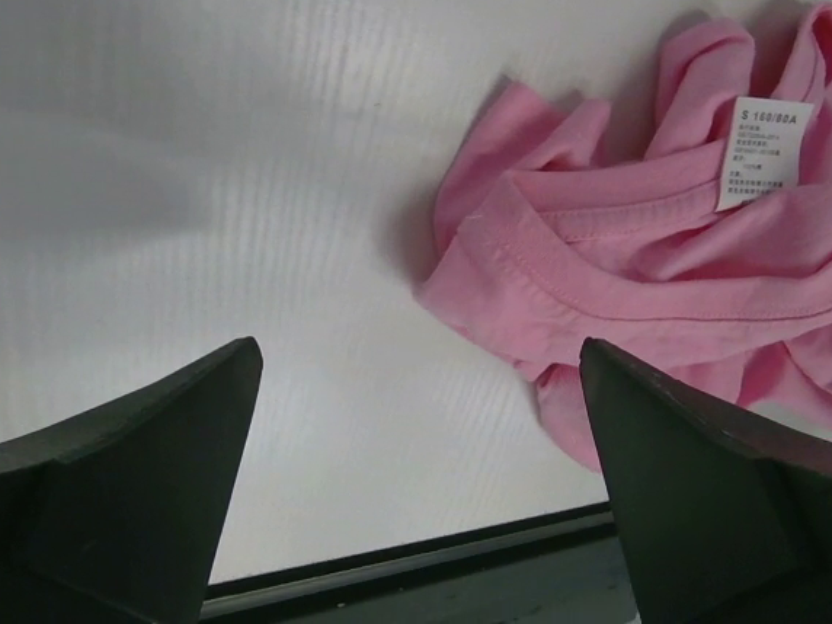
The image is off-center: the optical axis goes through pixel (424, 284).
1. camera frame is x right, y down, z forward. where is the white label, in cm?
(12.7, -5.8, 19.9)
